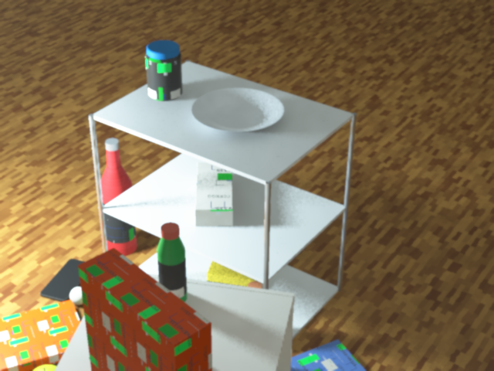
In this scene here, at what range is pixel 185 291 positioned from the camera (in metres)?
1.421

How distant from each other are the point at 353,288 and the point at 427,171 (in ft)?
1.875

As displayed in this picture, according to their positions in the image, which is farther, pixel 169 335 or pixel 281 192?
pixel 281 192

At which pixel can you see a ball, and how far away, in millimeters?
(76, 296), 1937 millimeters

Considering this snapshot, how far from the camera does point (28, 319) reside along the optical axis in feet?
6.180

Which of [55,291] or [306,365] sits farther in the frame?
[55,291]

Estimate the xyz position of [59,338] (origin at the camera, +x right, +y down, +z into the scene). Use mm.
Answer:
(-397, 322, 1836)

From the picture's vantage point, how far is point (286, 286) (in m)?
2.010

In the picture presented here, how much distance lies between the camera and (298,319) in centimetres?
191.5

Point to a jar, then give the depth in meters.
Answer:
(164, 70), 1.755 meters

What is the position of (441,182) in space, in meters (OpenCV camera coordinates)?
(0.537, -0.010, 2.399)

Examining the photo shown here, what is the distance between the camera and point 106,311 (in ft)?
3.503

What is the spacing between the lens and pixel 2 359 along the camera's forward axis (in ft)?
5.851

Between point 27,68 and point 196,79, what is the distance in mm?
1285

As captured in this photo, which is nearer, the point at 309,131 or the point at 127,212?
the point at 309,131

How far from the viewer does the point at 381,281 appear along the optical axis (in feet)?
6.683

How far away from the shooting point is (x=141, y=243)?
2.156m

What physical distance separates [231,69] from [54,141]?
713mm

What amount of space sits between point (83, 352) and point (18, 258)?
32.78 inches
